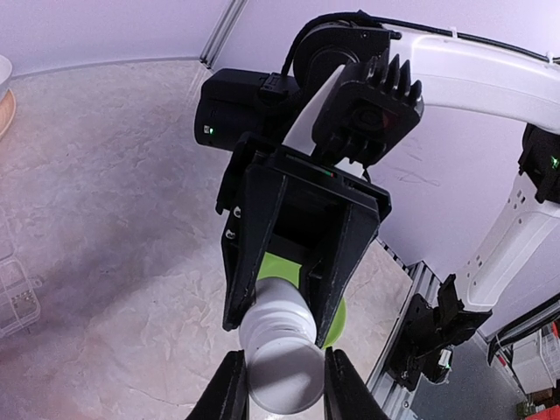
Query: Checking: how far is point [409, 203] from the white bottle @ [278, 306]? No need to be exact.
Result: It comes to 57 cm.
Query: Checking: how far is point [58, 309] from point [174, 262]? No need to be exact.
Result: It comes to 15 cm.
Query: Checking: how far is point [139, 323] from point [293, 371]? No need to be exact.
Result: It comes to 24 cm.
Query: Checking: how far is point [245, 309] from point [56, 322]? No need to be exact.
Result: It comes to 23 cm.
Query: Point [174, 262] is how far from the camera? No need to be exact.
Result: It's about 34 cm away.
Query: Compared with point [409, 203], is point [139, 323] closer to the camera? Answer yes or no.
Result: yes
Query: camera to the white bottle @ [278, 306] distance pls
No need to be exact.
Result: Its depth is about 12 cm.
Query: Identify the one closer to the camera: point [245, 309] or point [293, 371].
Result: Point [293, 371] is the nearer one.
